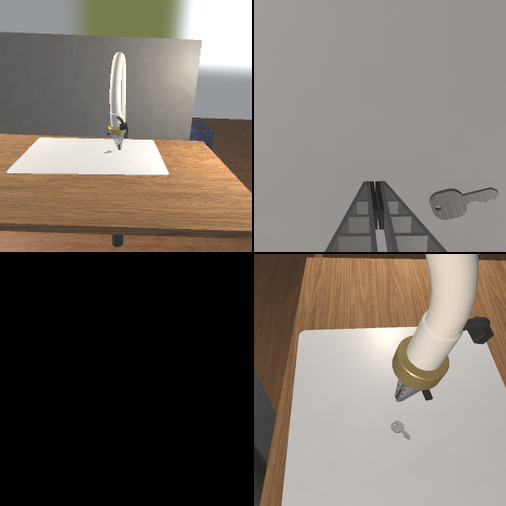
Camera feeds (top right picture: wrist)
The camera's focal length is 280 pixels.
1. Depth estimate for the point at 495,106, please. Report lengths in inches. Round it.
6
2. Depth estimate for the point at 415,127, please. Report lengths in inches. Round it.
7
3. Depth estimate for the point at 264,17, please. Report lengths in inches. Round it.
6
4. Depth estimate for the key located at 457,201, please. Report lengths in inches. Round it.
7
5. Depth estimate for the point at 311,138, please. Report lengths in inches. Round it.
7
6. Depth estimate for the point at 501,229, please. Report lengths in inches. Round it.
8
